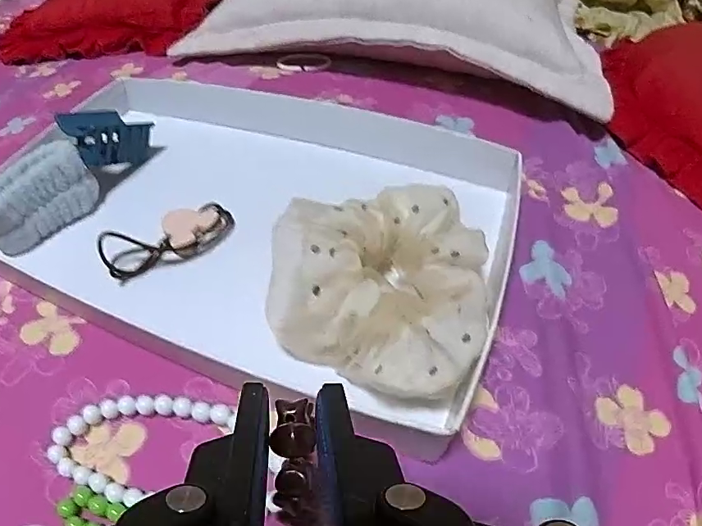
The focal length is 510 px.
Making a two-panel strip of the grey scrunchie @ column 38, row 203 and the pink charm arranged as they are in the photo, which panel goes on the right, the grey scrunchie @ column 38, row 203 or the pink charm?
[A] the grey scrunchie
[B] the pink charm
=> B
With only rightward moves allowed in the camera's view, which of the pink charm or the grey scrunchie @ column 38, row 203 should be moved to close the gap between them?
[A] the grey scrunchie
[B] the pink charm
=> A
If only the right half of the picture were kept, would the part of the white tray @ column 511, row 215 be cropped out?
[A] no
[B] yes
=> A
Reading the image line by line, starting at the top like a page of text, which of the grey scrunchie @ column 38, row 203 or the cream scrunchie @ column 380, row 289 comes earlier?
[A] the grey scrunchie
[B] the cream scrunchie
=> A
